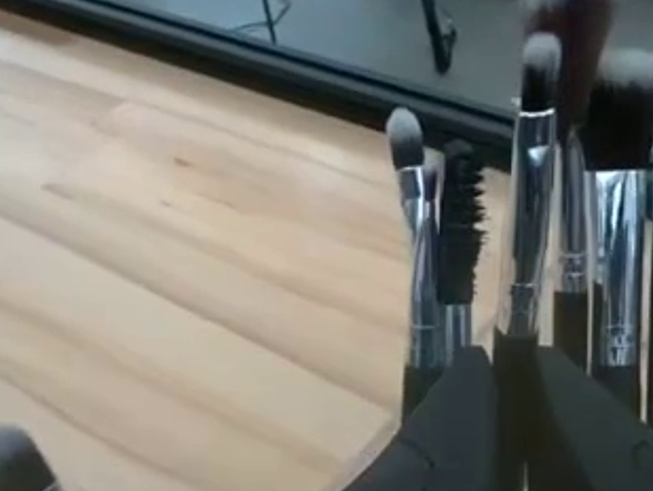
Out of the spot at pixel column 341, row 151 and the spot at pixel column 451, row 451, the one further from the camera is the spot at pixel column 341, row 151.
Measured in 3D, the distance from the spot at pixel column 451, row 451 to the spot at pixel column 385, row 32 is 2.19 metres.
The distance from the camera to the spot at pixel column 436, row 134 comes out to 0.32 metres.
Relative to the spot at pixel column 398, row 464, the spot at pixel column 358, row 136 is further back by 0.27 metres.
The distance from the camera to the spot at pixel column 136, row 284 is 0.29 metres.
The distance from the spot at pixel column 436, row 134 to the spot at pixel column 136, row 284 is 0.15 metres.
